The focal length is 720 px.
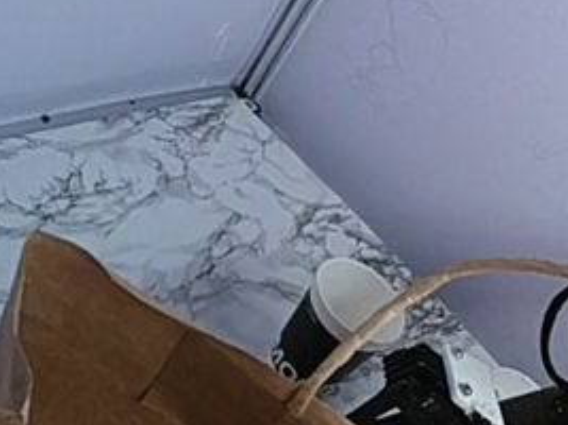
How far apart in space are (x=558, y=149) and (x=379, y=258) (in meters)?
0.250

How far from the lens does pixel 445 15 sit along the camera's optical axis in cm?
84.9

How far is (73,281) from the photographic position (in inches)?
7.97

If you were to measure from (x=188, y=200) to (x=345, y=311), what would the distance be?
252 mm

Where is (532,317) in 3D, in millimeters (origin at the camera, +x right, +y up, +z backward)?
(311, -126, -855)

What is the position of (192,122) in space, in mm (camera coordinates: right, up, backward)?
(-110, 110, -862)

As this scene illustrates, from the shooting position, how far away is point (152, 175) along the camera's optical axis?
0.753m

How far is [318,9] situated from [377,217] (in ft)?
0.957

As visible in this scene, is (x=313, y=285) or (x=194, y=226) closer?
(x=313, y=285)

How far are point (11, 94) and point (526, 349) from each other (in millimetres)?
676

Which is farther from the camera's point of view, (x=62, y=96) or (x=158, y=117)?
(x=158, y=117)

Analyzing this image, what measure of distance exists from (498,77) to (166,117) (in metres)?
0.399

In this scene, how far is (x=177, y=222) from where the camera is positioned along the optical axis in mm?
716

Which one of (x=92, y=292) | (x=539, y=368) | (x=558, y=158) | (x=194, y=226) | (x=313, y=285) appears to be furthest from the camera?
(x=539, y=368)

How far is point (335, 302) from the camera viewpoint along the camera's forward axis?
570 mm

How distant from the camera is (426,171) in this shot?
912mm

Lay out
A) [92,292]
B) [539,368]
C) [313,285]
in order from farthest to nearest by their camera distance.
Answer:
1. [539,368]
2. [313,285]
3. [92,292]

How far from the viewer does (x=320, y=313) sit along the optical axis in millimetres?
567

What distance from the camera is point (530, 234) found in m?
0.847

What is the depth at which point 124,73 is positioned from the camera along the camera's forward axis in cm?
81.6

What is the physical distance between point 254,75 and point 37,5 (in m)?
0.422

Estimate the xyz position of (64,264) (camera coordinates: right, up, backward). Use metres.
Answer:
(-0.063, -0.015, -0.201)

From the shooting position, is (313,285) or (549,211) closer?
(313,285)
